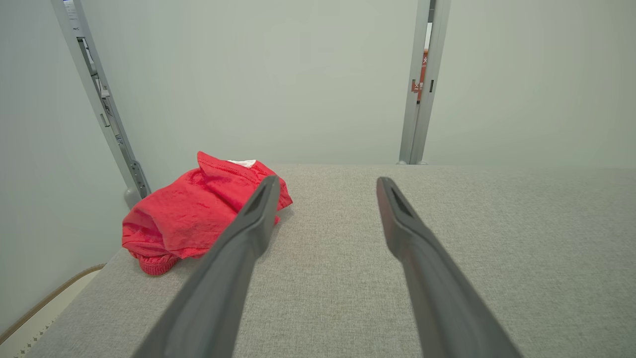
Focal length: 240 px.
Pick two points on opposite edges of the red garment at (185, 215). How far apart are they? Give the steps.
True span: about 16.3 cm
Opposite edges: (136, 257), (244, 166)
Span in the image = sqrt((244 - 136)^2 + (257 - 166)^2) = 141 px
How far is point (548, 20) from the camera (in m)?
0.601
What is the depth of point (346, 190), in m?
0.414
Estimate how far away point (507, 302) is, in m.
0.231
